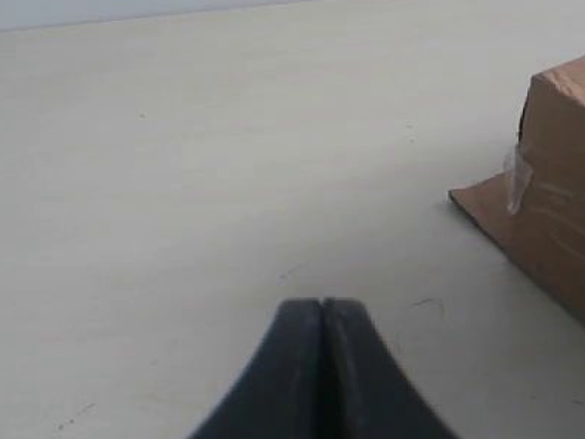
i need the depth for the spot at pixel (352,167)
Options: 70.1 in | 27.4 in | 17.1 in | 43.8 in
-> 17.1 in
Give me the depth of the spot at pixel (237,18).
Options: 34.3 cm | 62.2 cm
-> 62.2 cm
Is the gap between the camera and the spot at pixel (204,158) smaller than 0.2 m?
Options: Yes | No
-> No
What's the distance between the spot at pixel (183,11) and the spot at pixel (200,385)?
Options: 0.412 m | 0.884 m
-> 0.412 m
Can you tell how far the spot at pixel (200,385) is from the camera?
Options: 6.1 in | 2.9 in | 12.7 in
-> 12.7 in
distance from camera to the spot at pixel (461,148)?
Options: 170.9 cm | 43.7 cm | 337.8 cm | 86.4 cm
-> 43.7 cm
